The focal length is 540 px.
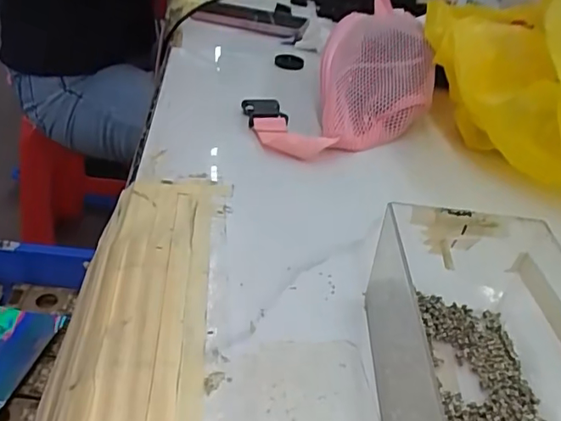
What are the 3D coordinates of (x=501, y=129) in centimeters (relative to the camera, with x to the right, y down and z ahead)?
(19.4, -7.1, 47.5)

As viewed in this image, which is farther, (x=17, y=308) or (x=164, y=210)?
(x=17, y=308)

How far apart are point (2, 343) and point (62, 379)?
15.89 inches

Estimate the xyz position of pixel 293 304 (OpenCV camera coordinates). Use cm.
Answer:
(0.8, 5.7, 32.4)

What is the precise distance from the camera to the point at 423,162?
0.558 meters

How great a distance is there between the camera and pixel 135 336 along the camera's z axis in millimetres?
279

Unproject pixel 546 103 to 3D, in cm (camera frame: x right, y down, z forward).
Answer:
(20.7, -8.4, 42.3)

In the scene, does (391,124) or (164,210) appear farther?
(391,124)

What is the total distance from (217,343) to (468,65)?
1.168 ft

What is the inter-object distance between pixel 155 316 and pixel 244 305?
0.176 feet

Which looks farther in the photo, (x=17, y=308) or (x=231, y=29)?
(x=231, y=29)

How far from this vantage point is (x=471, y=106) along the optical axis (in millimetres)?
488

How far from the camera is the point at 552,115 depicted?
1.383 ft

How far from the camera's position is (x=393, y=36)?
0.547 m

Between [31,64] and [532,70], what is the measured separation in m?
0.951

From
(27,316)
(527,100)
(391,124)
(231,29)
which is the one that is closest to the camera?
(527,100)

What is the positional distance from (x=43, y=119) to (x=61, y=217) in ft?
2.067

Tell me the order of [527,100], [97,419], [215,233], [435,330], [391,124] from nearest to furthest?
[97,419], [435,330], [215,233], [527,100], [391,124]

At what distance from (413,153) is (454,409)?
0.324m

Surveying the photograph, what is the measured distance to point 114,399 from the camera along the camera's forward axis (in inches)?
9.76

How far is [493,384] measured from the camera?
0.937 feet

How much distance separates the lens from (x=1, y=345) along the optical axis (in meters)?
0.601

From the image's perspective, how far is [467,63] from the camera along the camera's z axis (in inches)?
19.59
